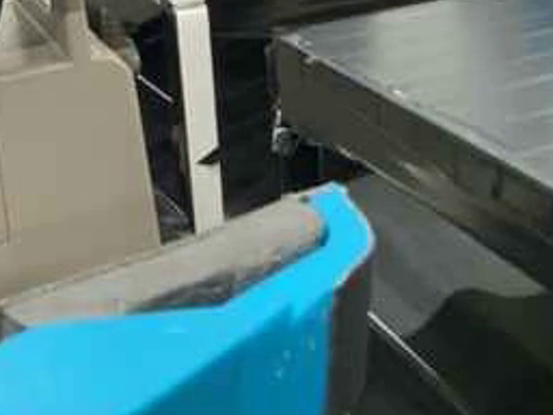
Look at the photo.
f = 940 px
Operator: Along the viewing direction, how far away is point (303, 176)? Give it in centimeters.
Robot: 31.7 centimetres
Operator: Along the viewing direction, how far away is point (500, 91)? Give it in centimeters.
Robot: 22.9 centimetres
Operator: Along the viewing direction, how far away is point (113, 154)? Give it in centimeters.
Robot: 40.4 centimetres
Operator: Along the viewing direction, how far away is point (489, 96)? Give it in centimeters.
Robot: 22.8 centimetres
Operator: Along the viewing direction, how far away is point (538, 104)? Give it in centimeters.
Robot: 22.1 centimetres
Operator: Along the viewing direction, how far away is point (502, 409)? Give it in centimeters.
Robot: 32.2 centimetres
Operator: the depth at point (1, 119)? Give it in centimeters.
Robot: 37.5 centimetres
